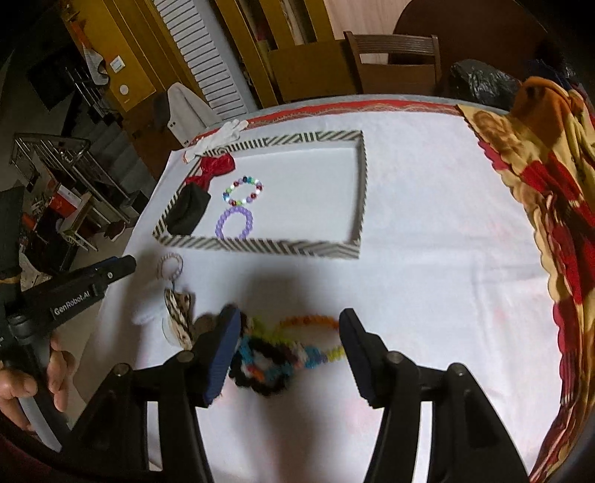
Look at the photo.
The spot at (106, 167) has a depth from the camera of 188.0 cm.
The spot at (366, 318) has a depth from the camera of 21.8 cm.
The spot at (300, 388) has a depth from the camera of 20.0 cm.
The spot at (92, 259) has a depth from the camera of 194.5 cm.
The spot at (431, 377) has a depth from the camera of 6.4 cm.
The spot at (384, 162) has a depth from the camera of 32.6 cm.
